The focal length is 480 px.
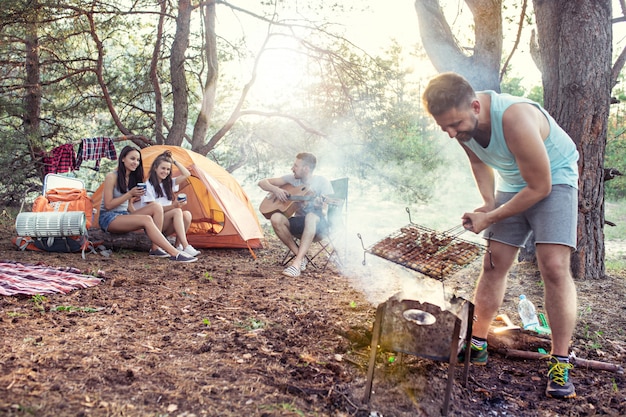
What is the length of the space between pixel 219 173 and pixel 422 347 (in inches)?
197

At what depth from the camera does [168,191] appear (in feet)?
20.3

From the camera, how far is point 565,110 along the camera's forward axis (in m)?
4.94

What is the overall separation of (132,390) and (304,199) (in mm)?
3580

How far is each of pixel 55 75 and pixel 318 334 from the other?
8871mm

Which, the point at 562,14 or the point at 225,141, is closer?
the point at 562,14

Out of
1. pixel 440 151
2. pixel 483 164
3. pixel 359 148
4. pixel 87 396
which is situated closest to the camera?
pixel 87 396

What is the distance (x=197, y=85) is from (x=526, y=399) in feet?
32.4

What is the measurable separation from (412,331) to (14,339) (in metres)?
2.32

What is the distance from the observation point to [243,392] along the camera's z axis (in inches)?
92.3

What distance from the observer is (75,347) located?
2760 millimetres

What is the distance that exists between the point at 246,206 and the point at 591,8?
4.73m

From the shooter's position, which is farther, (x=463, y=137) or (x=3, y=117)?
(x=3, y=117)

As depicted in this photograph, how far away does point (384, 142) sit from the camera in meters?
8.82

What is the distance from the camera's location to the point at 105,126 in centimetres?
1048

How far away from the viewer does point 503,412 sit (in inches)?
98.0

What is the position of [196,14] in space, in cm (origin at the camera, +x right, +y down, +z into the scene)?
(-244, -407, 1008)

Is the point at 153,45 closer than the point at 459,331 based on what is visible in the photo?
No

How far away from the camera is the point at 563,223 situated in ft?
8.24

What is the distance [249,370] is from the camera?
2.60 m

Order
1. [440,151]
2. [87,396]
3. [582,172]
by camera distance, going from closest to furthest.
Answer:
[87,396]
[582,172]
[440,151]

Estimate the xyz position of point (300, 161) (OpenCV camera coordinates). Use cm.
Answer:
(-15, -55, 566)

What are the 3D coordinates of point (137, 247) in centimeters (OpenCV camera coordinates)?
(-227, 50, 622)
